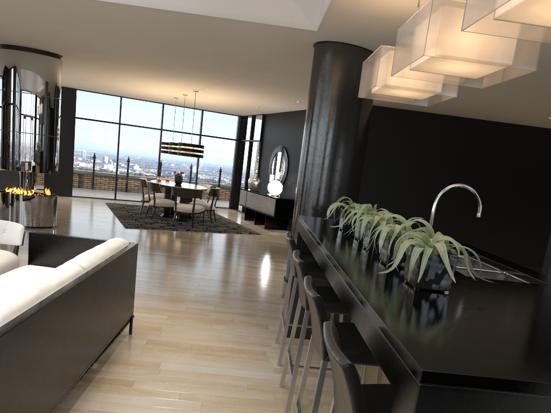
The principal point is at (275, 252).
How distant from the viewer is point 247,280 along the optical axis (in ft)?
19.6

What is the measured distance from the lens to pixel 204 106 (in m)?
12.5

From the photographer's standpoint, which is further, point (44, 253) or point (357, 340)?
point (44, 253)

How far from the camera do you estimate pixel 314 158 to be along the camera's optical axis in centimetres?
495

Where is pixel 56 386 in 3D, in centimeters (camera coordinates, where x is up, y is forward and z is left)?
(-65, 230, 106)

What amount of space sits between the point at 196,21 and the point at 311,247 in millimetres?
2882

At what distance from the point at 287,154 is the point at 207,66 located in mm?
4543

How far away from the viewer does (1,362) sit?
1731 millimetres

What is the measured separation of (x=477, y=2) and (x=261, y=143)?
36.7 ft

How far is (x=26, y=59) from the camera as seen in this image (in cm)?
709

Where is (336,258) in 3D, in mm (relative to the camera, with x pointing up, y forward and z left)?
(-33, 2243, -288)

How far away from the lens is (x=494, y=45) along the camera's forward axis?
2193mm

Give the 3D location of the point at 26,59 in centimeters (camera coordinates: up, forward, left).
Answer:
(287, 709, 372)

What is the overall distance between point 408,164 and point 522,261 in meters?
2.98

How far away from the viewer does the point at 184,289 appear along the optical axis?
527cm

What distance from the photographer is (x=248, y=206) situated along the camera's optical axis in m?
11.7

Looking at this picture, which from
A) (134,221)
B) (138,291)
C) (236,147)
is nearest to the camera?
(138,291)

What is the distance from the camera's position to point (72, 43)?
21.1ft

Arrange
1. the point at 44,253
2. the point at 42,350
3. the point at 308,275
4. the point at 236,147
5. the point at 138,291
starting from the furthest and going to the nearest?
the point at 236,147
the point at 138,291
the point at 44,253
the point at 308,275
the point at 42,350

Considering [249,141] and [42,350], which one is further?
[249,141]

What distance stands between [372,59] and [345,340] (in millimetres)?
2072

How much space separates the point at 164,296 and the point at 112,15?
2885 mm

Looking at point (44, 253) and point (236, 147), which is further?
point (236, 147)
